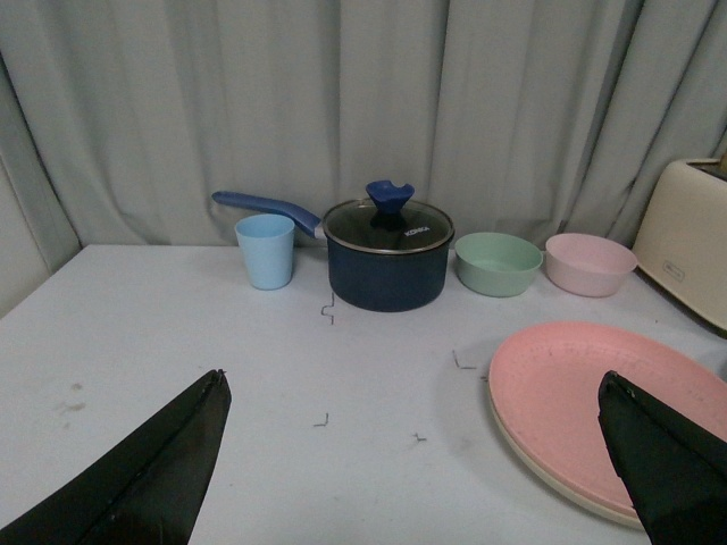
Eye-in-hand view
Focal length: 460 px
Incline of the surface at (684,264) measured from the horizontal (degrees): 89 degrees
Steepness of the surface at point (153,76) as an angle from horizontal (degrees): 85 degrees
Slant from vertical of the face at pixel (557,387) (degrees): 88 degrees
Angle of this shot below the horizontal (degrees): 30 degrees
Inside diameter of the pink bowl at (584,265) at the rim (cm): 11cm
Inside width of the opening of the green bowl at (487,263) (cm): 11cm
